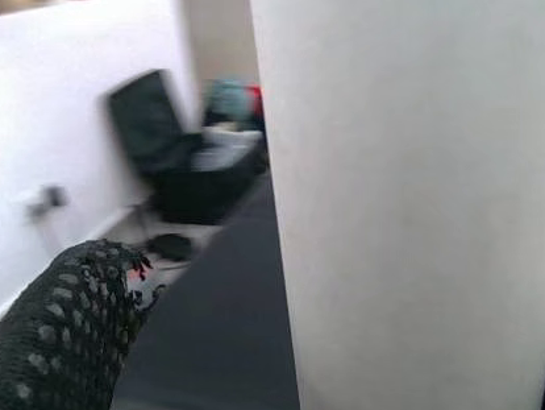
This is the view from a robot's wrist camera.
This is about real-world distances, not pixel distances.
Pixel 448,351 and pixel 317,135 sit about three centimetres from each other.
The estimated depth of pixel 317,135 from the camera is six centimetres.
In camera coordinates, pixel 59,332 has a depth of six centimetres.
